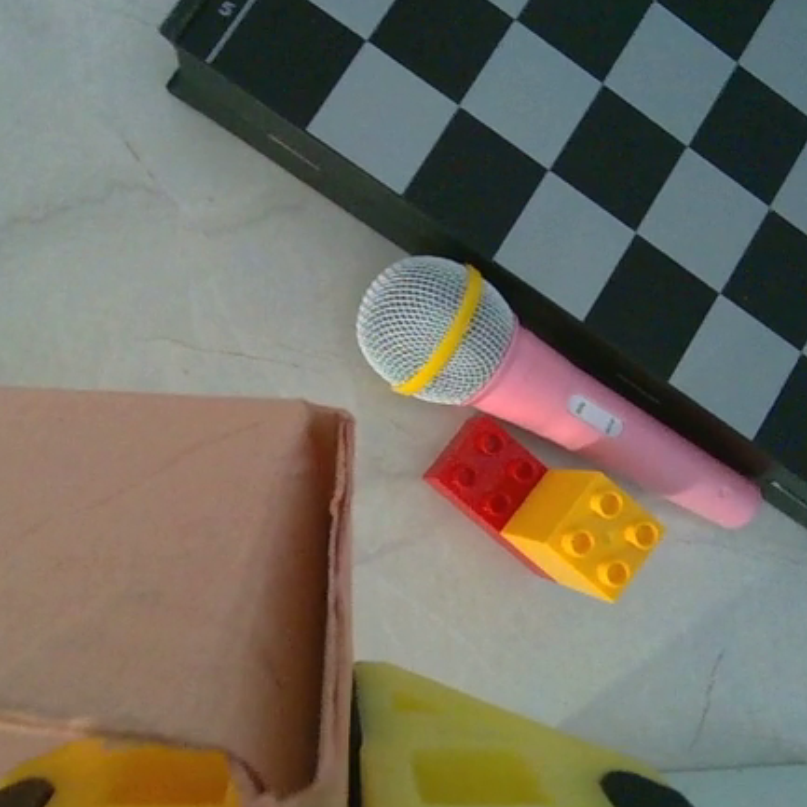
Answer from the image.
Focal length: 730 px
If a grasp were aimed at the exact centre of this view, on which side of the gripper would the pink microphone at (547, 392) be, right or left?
Right
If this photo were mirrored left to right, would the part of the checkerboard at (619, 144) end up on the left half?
Yes
